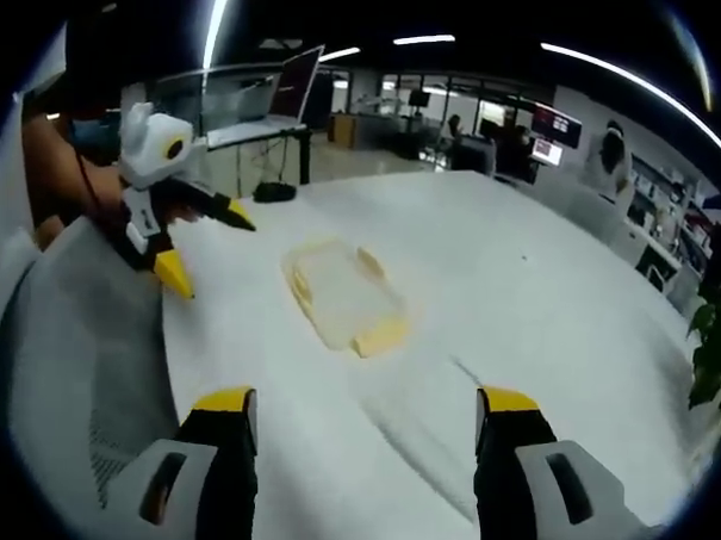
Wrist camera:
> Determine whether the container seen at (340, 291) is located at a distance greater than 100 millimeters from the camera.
Yes
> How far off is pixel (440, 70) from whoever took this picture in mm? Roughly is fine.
3656
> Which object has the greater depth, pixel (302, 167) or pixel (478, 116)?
pixel (478, 116)
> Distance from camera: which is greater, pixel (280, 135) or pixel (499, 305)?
pixel (280, 135)
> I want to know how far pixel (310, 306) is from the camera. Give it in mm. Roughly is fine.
286
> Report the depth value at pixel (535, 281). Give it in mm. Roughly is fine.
371
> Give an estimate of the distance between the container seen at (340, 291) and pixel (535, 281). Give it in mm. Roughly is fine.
341
